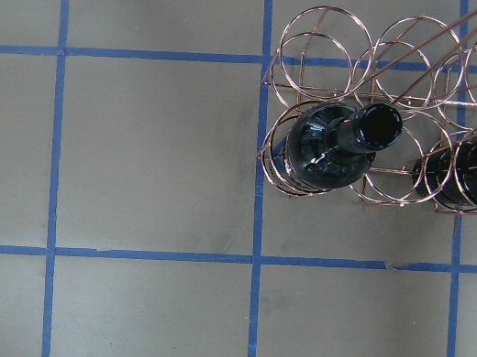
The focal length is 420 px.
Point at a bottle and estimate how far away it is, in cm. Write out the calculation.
Pixel: (333, 142)
Endpoints: (342, 103), (342, 186)
Apparent size = 186 - 103 = 83 px
Actual size ~ 6.5 cm
Depth = focal length * actual size / apparent size = 420 * 6.5 / 83 = 32.9 cm
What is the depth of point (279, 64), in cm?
50.5
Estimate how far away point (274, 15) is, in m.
0.504
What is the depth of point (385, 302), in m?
0.505
